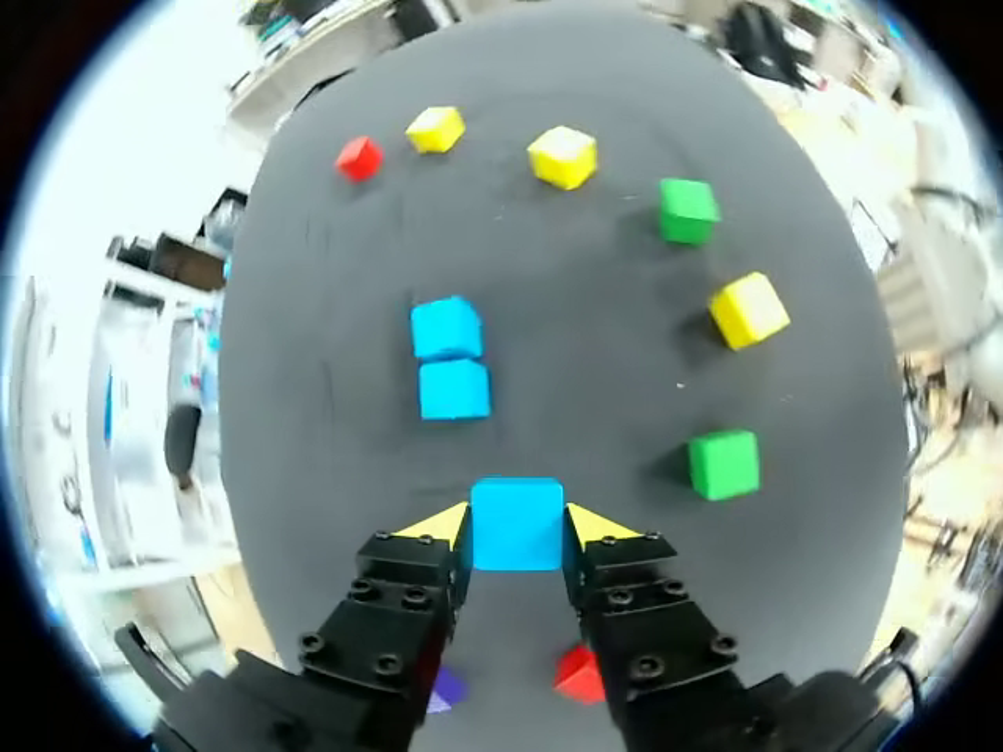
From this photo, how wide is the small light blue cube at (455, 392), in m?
about 0.038m
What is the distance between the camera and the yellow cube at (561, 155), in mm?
about 173mm
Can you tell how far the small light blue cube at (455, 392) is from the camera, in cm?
about 17.1cm
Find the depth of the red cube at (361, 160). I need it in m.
about 0.229m
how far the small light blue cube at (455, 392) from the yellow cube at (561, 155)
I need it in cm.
about 16.2cm
